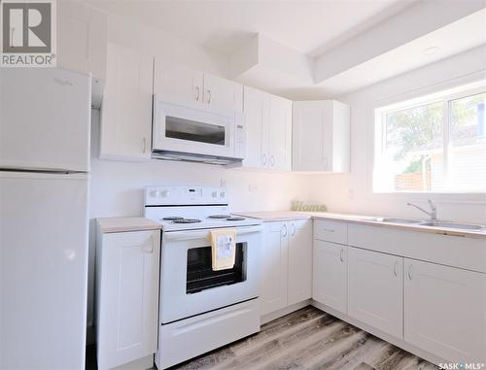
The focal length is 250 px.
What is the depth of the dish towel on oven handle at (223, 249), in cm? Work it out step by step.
Endpoints: (223, 228), (224, 269)
Actual span ≈ 29.1 cm
Span in pixels = √((224 - 223)² + (269 - 228)²) = 41 px
Depth = focal length · actual span / span in pixels = 250 · 29.1 / 41 = 177.4 cm
